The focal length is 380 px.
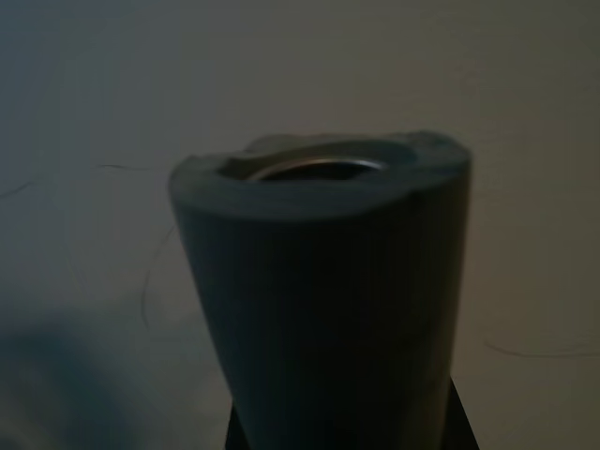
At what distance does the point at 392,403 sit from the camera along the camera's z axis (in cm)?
7.3

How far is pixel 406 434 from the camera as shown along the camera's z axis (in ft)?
0.234

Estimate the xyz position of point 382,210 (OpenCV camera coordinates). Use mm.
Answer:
(20, -2, 93)

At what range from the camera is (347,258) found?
8.1 cm

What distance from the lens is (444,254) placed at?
0.113 meters

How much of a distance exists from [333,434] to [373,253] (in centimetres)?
3.9

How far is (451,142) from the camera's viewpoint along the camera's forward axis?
16.5 cm

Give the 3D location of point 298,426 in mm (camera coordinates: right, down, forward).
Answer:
(0, 38, 69)

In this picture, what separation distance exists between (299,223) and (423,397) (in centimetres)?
4.6

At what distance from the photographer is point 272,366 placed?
7.7 centimetres

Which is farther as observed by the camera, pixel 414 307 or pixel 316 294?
pixel 414 307

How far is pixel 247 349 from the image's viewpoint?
83mm

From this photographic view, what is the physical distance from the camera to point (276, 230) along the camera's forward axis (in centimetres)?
8.3

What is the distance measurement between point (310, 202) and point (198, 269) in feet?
0.144

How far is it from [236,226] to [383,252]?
0.036 meters

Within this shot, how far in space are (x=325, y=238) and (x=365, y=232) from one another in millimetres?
12

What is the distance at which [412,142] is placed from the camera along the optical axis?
0.355 feet

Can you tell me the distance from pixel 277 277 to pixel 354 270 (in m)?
0.017

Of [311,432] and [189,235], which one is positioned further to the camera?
[189,235]

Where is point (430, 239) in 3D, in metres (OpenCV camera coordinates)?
(0.037, 0.005, 0.107)
